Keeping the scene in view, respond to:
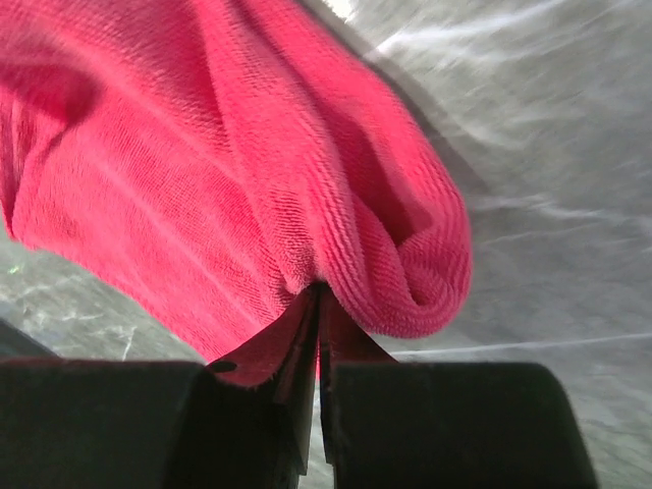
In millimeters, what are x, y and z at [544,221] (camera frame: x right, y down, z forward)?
(56, -6, 106)

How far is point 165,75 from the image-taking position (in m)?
0.112

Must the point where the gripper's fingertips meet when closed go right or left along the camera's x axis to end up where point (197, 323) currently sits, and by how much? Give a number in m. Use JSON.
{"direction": "left", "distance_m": 0.060}

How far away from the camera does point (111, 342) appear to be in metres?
0.272

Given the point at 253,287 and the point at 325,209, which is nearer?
the point at 325,209

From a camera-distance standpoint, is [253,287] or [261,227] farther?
[253,287]

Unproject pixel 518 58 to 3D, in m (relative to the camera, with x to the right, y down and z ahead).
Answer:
(0.040, -0.040, 0.086)

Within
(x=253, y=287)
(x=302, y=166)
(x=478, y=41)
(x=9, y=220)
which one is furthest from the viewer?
(x=9, y=220)

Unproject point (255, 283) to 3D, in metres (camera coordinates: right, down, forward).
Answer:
(-0.030, 0.015, 0.150)

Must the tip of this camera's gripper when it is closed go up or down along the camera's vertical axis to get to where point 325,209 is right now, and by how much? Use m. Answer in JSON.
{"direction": "up", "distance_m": 0.028}

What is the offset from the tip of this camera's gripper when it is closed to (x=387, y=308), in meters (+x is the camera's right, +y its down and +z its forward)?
(0.022, 0.002, -0.027)

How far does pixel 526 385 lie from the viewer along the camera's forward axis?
3.3 cm

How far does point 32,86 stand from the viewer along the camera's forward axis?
140 millimetres

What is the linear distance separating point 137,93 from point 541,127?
0.111m

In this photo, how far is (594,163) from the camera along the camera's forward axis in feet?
0.305

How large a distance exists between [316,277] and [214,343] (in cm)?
9.1

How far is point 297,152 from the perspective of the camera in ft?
0.366

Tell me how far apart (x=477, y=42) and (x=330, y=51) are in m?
0.034

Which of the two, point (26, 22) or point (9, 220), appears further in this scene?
point (9, 220)

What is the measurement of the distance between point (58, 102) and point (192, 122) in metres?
0.064

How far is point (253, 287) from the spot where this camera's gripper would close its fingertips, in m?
0.026

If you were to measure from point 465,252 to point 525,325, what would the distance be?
0.039 metres

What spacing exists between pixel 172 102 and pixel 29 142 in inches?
3.48

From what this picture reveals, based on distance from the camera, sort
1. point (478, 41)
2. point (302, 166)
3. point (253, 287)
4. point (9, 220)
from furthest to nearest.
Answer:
1. point (9, 220)
2. point (253, 287)
3. point (302, 166)
4. point (478, 41)

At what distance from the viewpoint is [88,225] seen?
180mm

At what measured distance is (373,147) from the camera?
4.36 inches

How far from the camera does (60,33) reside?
0.374ft
